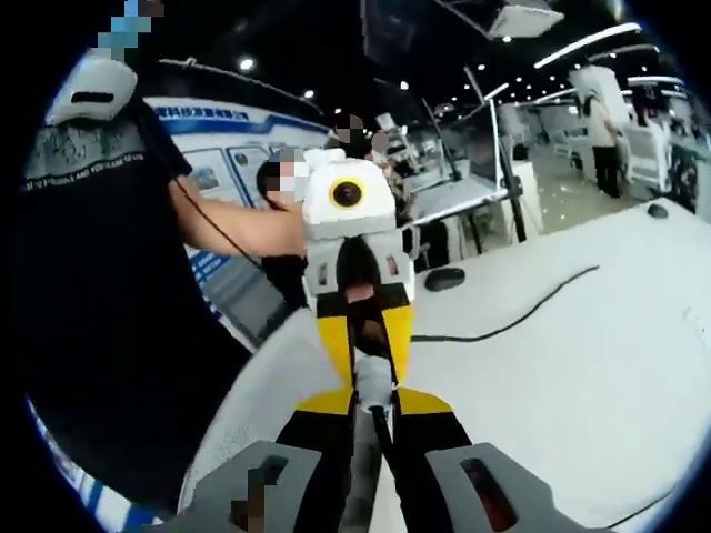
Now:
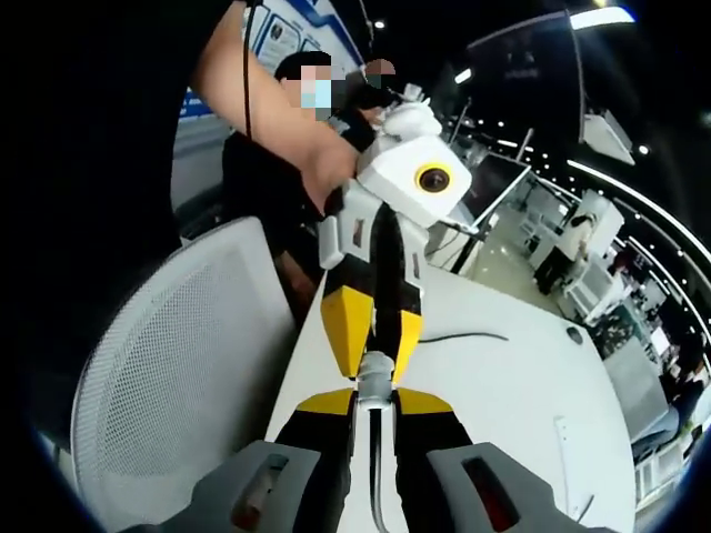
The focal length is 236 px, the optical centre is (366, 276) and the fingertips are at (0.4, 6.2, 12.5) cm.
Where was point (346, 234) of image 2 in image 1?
[312, 282]
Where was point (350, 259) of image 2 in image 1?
[321, 297]
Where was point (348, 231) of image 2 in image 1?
[313, 279]
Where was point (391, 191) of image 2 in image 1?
[332, 227]
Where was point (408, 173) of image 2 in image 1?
[328, 206]
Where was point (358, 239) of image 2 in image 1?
[323, 279]
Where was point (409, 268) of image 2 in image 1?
[385, 271]
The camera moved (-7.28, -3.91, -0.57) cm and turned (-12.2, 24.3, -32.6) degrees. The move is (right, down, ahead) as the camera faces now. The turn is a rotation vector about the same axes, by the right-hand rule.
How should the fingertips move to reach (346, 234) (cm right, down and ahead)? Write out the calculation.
Same point in image 1: (312, 282)
Lens distortion: small
Corrected for the turn = (312, 282) rotated by (12.2, -24.3, 32.6) degrees = (212, 158)
Shift in x = 212 - 346 = -134 px
Pixels from centre = 212 - 366 = -154 px
Depth = (focal length × move right - pixels from centre × move ahead) / shift = (236 × (-7.28) - (-154) × (-0.57)) / (-134) = (-1718.08 - 87.78) / (-134) = -1805.86 / (-134) = 13.5 cm
Right of the camera = (x - centre x) × depth / focal length = (346 - 366) × 13.5 / 236 = -1.1 cm
Down from the camera = (y - centre y) × depth / focal length = (234 - 276) × 13.5 / 236 = -2.4 cm
From the fingertips = (right, down, depth) - fingertips = (-1.1, -2.4, 13.5) - (0.4, 6.2, 12.5) = (-1.5, -8.6, 1.0) cm
Is that point where the fingertips would close? no
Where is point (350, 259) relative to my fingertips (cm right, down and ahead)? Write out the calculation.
Same point in image 1: (321, 297)
Lens distortion: small
Corrected for the turn = (321, 297) rotated by (12.2, -24.3, 32.6) degrees = (214, 181)
Shift in x = 214 - 350 = -136 px
Pixels from centre = 214 - 366 = -152 px
Depth = (focal length × move right - pixels from centre × move ahead) / shift = (236 × (-7.28) - (-152) × (-0.57)) / (-136) = (-1718.08 - 86.64) / (-136) = -1804.72 / (-136) = 13.3 cm
Right of the camera = (x - centre x) × depth / focal length = (350 - 366) × 13.3 / 236 = -0.9 cm
Down from the camera = (y - centre y) × depth / focal length = (259 - 276) × 13.3 / 236 = -1.0 cm
From the fingertips = (right, down, depth) - fingertips = (-0.9, -1.0, 13.3) - (0.4, 6.2, 12.5) = (-1.3, -7.2, 0.8) cm
Is that point where the fingertips would close? no
